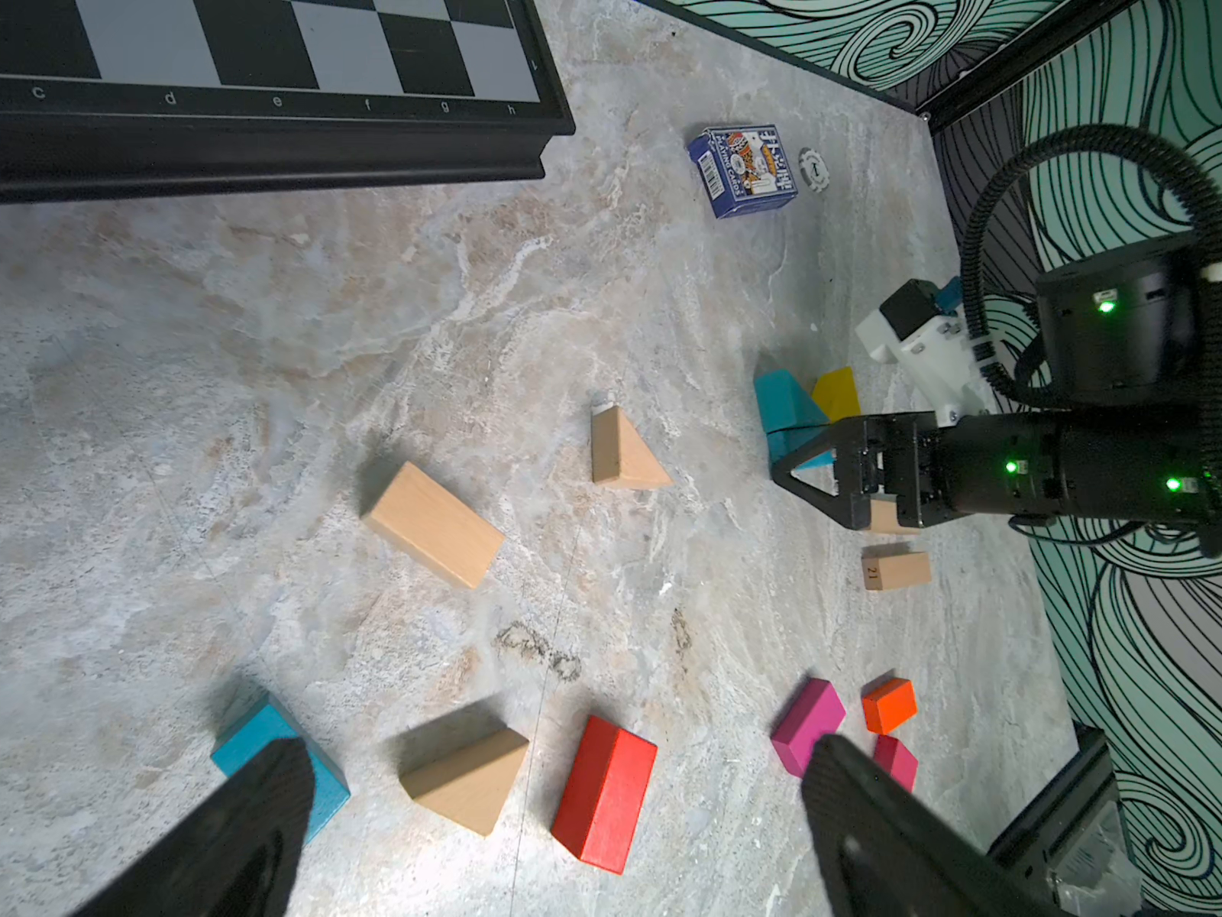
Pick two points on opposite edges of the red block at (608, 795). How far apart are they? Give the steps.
Real span ≈ 3.9 cm
Edge pixels: (567, 782), (640, 806)
Span in pixels = √((640 - 567)² + (806 - 782)²) = 77 px
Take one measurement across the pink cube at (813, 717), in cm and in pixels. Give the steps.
Real span ≈ 6.2 cm
Edge pixels: (783, 762), (834, 689)
Span in pixels = √((834 - 783)² + (762 - 689)²) = 89 px
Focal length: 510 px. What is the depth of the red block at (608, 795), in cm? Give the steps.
Depth = focal length × real span / span in pixels = 510 × 3.9 / 77 = 25.8 cm
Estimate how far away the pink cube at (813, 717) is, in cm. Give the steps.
Depth = focal length × real span / span in pixels = 510 × 6.2 / 89 = 35.5 cm
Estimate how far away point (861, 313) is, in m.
0.479
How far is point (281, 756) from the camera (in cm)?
8.7
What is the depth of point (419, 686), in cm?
24.9
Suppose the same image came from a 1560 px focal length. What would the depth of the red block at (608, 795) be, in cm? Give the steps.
Depth = focal length × real span / span in pixels = 1560 × 3.9 / 77 = 79.0 cm
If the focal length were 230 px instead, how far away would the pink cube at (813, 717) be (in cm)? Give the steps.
Depth = focal length × real span / span in pixels = 230 × 6.2 / 89 = 16.0 cm
